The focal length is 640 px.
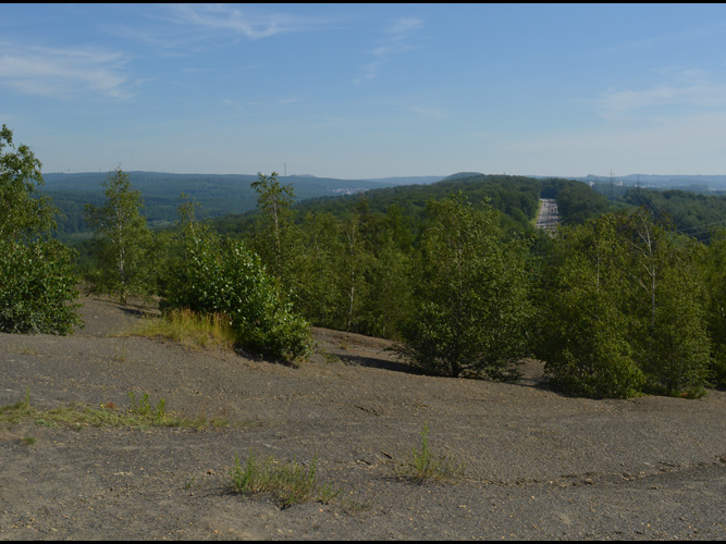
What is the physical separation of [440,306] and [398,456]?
8.22 m

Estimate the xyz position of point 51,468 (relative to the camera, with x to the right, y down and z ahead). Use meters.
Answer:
(-3.29, 2.08, 6.92)

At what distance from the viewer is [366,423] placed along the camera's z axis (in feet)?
32.9

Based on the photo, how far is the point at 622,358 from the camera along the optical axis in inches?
587

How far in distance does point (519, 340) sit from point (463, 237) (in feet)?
9.97

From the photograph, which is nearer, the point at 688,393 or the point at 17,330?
the point at 17,330

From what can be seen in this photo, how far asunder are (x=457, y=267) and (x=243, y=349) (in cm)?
583

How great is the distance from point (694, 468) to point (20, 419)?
937 cm

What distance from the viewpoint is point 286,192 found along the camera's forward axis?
2373 centimetres

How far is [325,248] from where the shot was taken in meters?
40.2

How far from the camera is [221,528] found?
5628mm

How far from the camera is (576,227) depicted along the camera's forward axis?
39893mm

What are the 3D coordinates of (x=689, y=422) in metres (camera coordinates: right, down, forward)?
(6.31, 2.91, 12.08)

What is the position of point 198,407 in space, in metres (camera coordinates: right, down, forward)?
(-2.55, 2.11, 10.07)

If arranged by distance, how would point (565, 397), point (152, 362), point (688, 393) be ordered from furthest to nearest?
point (688, 393)
point (565, 397)
point (152, 362)

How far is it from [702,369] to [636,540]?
13.3 meters

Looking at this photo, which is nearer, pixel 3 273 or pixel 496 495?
pixel 496 495

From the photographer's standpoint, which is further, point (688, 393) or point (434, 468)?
point (688, 393)

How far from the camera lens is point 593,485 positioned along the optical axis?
8068mm

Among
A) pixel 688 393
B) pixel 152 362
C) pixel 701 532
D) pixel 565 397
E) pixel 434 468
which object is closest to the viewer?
pixel 701 532

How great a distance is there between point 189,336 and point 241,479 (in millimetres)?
7668

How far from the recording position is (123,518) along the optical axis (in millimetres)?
5783

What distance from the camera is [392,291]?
37.3 m
